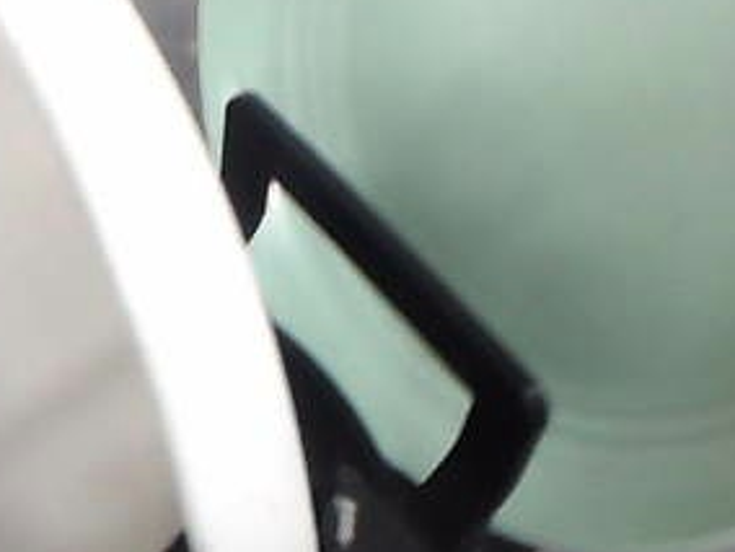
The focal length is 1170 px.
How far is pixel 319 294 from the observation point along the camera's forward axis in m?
0.30

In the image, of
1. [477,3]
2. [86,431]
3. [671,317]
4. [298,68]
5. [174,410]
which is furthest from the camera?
[298,68]

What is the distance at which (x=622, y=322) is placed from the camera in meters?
0.27

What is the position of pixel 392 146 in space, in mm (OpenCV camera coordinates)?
(6, -34, 310)

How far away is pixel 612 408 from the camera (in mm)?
270

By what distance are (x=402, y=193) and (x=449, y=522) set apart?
88mm

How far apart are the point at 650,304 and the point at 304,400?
0.09m

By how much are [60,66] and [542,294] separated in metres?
0.21

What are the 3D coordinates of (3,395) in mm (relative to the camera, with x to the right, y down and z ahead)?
(-56, 19, 180)

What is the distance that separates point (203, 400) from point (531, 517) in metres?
0.19

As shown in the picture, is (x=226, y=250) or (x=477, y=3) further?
(x=477, y=3)

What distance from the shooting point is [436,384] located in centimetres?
28.7

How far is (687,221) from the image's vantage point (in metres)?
0.26

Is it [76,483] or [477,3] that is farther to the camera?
[477,3]

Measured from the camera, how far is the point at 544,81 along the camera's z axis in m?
0.28

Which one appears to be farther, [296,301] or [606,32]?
[296,301]

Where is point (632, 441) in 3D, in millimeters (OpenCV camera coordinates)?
(58, 36, 264)

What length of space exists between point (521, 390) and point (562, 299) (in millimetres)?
48

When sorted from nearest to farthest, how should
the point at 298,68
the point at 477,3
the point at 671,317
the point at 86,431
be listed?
the point at 86,431 < the point at 671,317 < the point at 477,3 < the point at 298,68

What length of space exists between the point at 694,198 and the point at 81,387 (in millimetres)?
144

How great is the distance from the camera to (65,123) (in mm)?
86

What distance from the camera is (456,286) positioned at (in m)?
0.30

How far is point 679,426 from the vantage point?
257 mm
